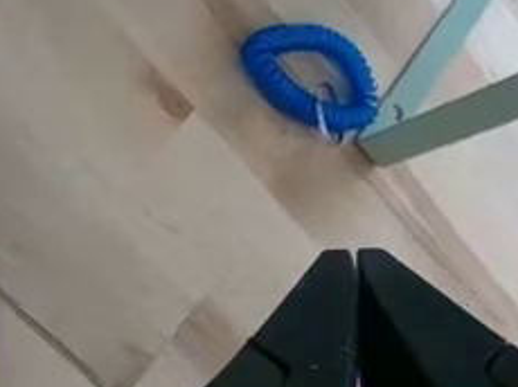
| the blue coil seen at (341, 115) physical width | 0.05 meters |
